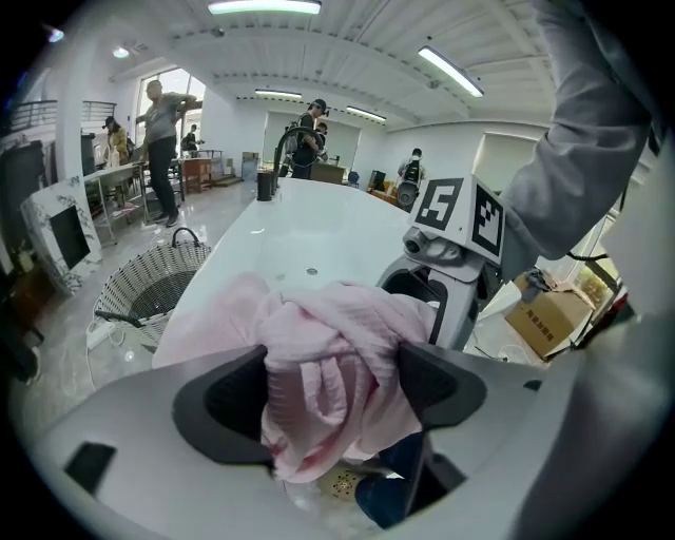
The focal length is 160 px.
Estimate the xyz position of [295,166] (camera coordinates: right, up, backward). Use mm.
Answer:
(-546, 1339, -1823)

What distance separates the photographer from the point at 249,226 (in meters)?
0.317

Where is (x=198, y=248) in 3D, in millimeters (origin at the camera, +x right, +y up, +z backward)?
(-499, 74, -463)

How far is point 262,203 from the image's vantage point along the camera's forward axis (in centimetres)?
43.6

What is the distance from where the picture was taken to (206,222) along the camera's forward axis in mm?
1535

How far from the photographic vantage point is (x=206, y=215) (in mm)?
1699

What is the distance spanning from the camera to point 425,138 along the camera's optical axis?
334.6cm

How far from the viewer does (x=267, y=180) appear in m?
0.412

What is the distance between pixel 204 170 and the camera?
2.572 metres

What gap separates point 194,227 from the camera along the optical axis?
4.533 ft

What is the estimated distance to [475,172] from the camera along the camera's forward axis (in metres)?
2.401

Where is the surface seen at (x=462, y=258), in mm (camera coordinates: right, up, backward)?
(112, 9, -123)
